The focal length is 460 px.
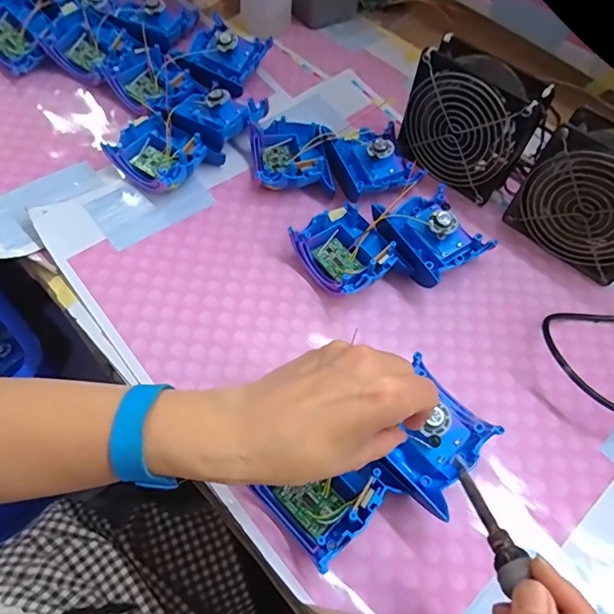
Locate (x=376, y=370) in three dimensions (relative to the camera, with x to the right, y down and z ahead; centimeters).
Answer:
(3.6, 3.3, 23.8)

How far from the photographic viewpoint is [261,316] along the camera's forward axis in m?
0.403

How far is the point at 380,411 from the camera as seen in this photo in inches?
9.19

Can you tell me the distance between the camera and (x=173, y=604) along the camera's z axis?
17.18 inches

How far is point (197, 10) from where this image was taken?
57.4cm

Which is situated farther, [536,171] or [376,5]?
[376,5]

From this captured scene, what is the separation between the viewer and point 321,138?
1.576 ft

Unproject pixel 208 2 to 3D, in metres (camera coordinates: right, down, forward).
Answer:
(-0.128, -0.396, 0.600)

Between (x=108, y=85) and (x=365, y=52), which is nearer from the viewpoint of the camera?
(x=108, y=85)

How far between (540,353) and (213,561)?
0.377m

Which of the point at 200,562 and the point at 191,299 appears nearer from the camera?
the point at 191,299

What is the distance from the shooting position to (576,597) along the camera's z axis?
0.218 meters

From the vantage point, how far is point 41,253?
0.419m

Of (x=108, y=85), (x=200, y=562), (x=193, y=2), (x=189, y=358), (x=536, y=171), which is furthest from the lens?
(x=193, y=2)

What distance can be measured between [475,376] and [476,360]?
0.016 meters

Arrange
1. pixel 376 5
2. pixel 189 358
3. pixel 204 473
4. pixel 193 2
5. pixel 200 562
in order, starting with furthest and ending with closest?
pixel 376 5 > pixel 193 2 > pixel 200 562 > pixel 189 358 > pixel 204 473

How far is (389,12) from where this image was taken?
0.675m

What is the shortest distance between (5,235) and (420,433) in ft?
1.313

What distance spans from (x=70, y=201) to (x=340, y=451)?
0.366 m

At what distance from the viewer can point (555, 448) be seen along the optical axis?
0.363m

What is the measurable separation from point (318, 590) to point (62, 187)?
1.390ft

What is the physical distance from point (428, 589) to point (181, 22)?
0.639 meters

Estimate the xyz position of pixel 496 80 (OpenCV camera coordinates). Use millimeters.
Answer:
(168, -201, 409)
